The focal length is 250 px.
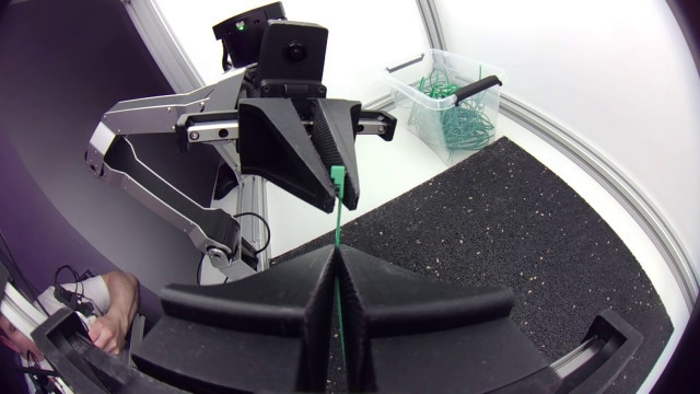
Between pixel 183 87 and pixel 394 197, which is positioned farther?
pixel 183 87

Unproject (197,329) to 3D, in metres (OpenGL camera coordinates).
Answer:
(-0.026, -0.027, -0.035)

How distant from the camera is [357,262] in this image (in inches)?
3.06

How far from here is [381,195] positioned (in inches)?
20.47

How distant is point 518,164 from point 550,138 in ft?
0.431

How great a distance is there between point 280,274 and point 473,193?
0.437m

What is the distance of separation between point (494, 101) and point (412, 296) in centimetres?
50.1

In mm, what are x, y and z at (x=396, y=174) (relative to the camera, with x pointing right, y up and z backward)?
(127, 23, -546)

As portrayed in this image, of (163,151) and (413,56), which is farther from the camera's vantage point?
(163,151)

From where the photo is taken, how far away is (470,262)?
1.077 feet

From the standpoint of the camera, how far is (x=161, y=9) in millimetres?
418

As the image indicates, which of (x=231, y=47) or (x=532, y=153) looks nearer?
(x=231, y=47)

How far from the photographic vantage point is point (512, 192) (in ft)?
1.222

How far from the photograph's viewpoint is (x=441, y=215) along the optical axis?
41.1 centimetres

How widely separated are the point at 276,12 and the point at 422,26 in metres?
0.657

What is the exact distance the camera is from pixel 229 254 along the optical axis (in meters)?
0.388

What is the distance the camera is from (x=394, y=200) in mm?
479

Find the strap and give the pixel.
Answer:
(337, 224)
